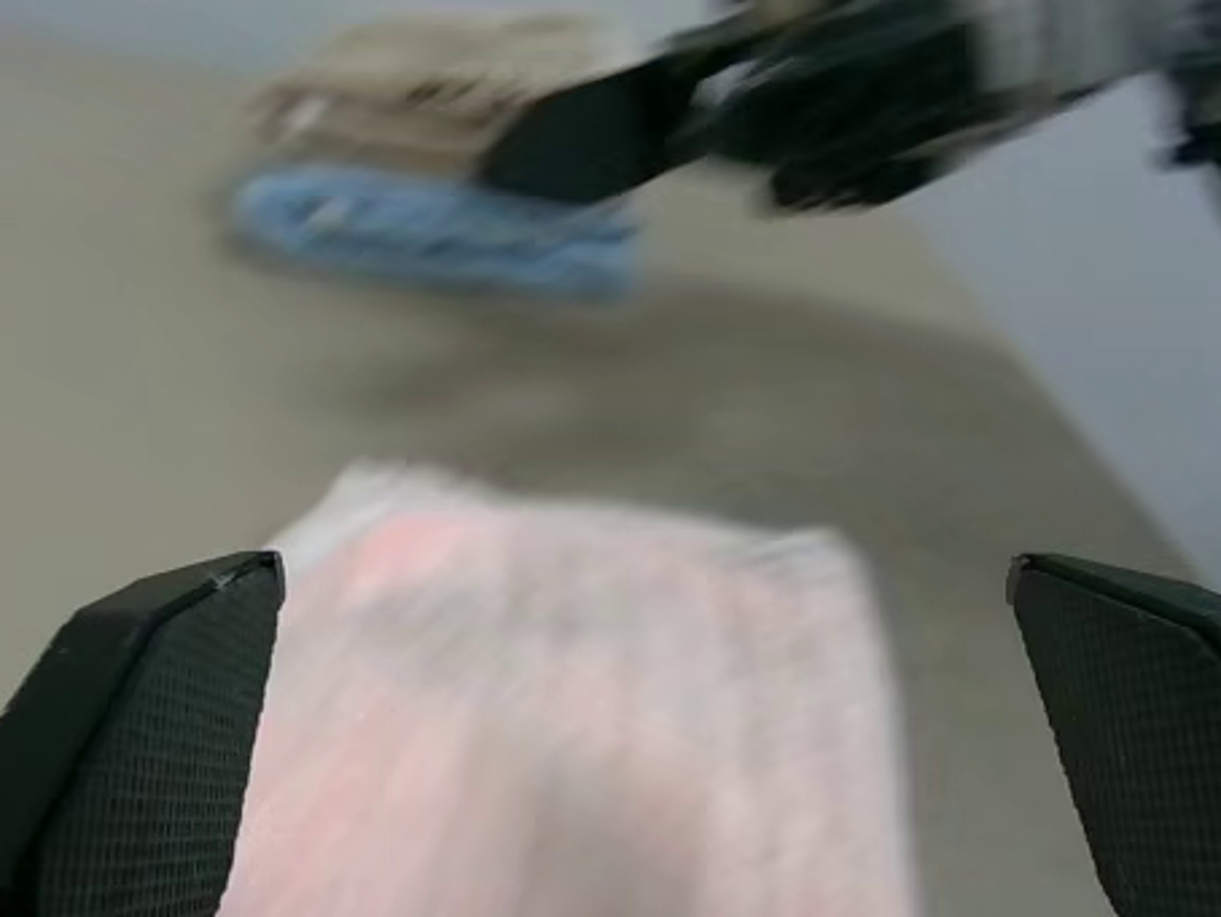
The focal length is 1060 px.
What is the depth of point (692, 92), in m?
0.271
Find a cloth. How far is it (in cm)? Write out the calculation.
Location: (334, 216)
Endpoints: (235, 201), (634, 263)
Span in pixels = sqrt((634 - 235)^2 + (263 - 201)^2) = 404 px
Actual span ≈ 16.5 cm
Depth = focal length * actual span / span in pixels = 1060 * 16.5 / 404 = 43.3 cm
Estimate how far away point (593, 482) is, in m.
0.305
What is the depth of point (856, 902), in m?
0.194
